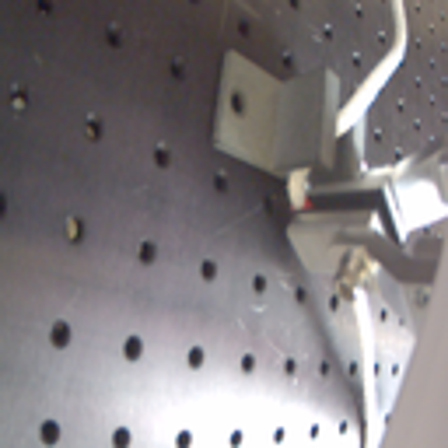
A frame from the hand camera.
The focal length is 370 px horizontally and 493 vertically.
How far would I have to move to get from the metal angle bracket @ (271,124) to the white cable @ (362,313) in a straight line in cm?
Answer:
9.5 cm.
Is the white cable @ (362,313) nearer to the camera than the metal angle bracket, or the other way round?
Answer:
The metal angle bracket.
